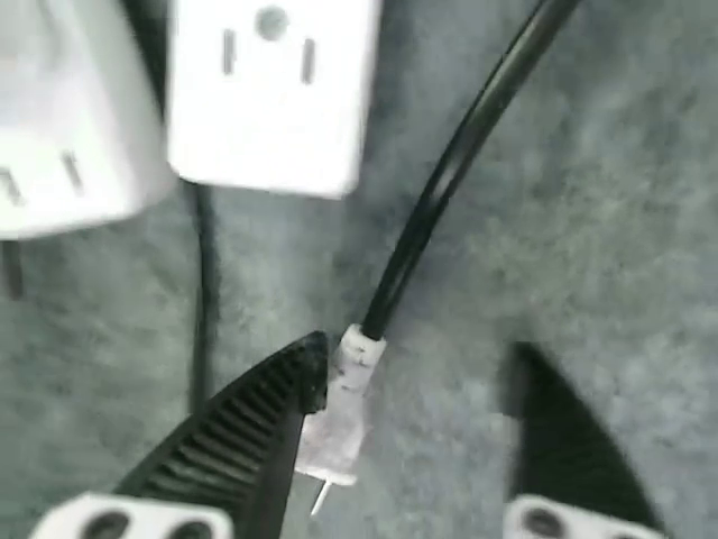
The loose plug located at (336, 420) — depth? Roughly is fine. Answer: Approximately 12 cm.
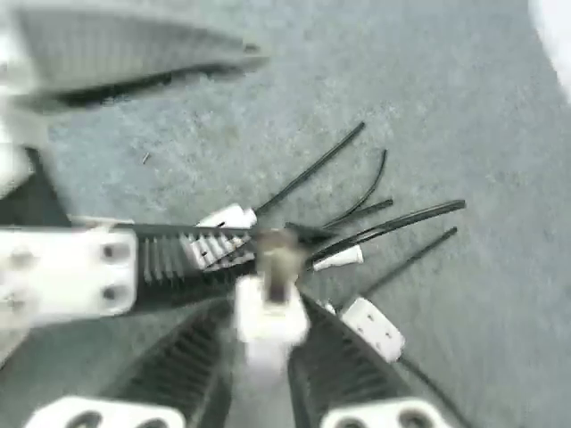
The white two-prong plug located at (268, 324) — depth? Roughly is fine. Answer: Approximately 10 cm.
